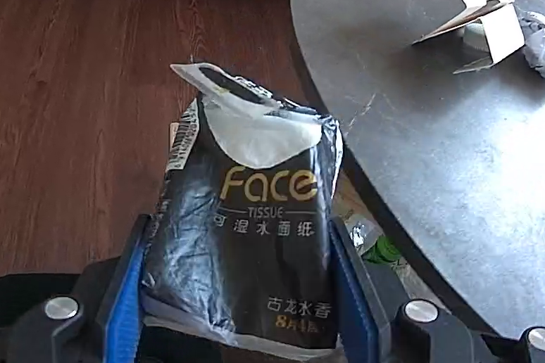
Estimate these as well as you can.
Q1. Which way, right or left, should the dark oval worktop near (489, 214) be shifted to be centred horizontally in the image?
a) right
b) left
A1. b) left

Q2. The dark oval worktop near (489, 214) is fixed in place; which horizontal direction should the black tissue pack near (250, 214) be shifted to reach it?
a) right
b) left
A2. a) right

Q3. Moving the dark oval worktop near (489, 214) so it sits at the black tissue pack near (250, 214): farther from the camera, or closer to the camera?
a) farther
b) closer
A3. b) closer

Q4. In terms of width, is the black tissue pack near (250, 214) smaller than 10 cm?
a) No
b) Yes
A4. b) Yes

